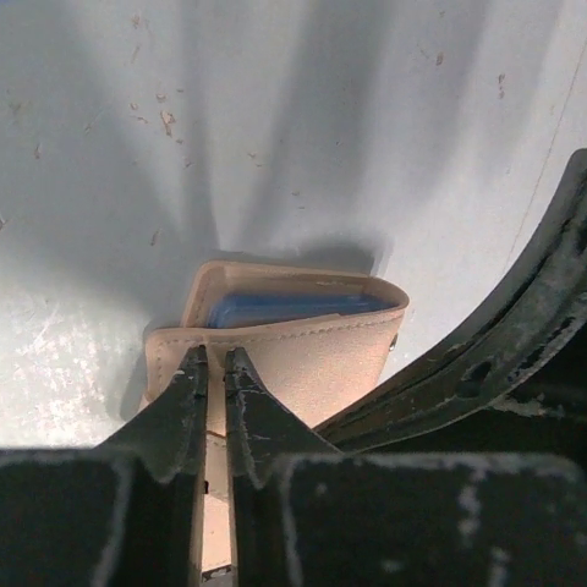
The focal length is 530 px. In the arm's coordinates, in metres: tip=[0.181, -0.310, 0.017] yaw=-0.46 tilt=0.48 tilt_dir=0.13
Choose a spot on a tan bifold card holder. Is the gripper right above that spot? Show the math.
Tan bifold card holder: pixel (317, 355)
Going straight down, the gripper lands at: (203, 335)
Gap right in the picture ≈ 0.033 m
Gap up in the picture ≈ -0.008 m
Picture right, in the arm's axes = (cos(yaw), sin(yaw)) = (cos(-0.46), sin(-0.46)) = (0.896, -0.444)
Picture up, in the arm's axes = (-sin(yaw), cos(yaw)) = (0.444, 0.896)
Move = gap right * picture right + gap up * picture up = 0.033 * (0.896, -0.444) + (-0.008) * (0.444, 0.896) = (0.026, -0.022) m
Target = tip + move = (0.181, -0.310) + (0.026, -0.022) = (0.207, -0.332) m
Length of the move = sqrt(0.026^2 + (-0.022)^2) = 0.034 m
Lined up (within 0.02 m)? 0.034 >= 0.02, so no
